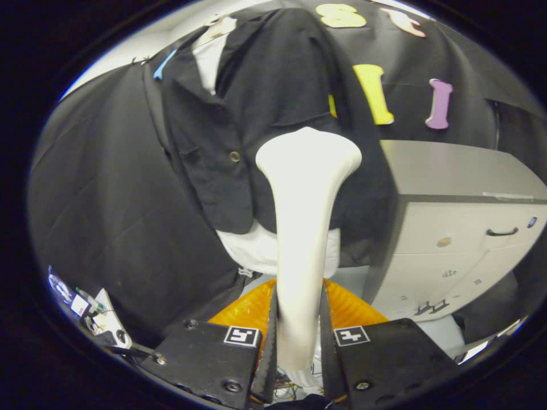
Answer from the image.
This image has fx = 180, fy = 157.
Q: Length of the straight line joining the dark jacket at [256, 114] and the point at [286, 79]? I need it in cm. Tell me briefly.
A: Around 7.7cm, point to point.
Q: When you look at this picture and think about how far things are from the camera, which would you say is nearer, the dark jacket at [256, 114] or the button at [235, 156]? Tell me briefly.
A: Should be the dark jacket.
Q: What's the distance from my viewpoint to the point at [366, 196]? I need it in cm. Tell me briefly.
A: 26.7cm from the camera.
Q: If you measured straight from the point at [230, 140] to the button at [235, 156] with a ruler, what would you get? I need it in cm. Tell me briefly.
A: About 3.1cm.
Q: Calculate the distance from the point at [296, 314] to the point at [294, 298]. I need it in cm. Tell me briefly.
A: Just about 1.3cm.
